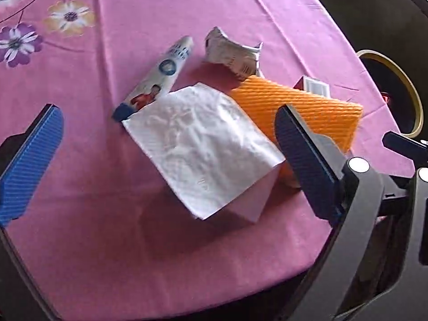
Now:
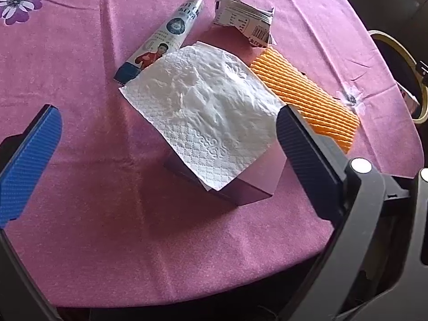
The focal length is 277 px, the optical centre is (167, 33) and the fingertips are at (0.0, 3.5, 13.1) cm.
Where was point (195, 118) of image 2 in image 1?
[188, 155]
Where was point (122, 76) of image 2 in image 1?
[119, 116]
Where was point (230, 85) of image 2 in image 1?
[223, 126]
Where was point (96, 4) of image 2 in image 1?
[92, 45]
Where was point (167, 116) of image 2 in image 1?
[164, 152]
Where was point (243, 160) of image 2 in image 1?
[230, 193]
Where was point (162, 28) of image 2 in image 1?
[154, 69]
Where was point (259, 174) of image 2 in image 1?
[245, 205]
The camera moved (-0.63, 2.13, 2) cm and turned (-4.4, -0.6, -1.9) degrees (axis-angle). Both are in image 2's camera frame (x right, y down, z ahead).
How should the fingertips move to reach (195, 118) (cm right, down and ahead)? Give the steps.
In image 1: (188, 155)
Lens distortion: too large to triangulate
Depth by eye ≈ 18.1 cm
Right of the camera ≈ 1.9 cm
Down from the camera ≈ 5.8 cm
From the fingertips = (right, down, depth) − fingertips = (1.9, 5.8, 18.1) − (0.0, 3.5, 13.1) = (1.9, 2.3, 5.0) cm
Between the fingers? no
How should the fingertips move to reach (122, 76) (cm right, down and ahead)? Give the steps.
In image 1: (119, 116)
Lens distortion: too large to triangulate
Depth by eye ≈ 24.9 cm
Right of the camera = (x − centre x) × depth / focal length = (122 − 167) × 24.9 / 277 = -4.0 cm
Down from the camera = (y − centre y) × depth / focal length = (76 − 33) × 24.9 / 277 = 3.9 cm
From the fingertips = (right, down, depth) − fingertips = (-4.0, 3.9, 24.9) − (0.0, 3.5, 13.1) = (-4.0, 0.4, 11.8) cm
Between the fingers? no
